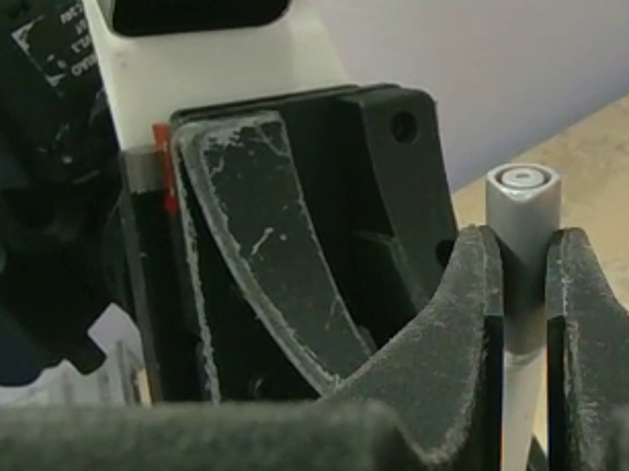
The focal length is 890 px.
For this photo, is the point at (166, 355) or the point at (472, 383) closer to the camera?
the point at (472, 383)

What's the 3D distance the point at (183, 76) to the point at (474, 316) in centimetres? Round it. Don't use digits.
thirteen centimetres

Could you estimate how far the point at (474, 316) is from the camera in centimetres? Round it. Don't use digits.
ten centimetres

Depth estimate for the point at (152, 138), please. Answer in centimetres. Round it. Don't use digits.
twenty-one centimetres

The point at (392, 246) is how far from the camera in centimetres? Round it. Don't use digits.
twenty centimetres

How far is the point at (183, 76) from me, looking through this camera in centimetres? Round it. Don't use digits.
twenty-one centimetres

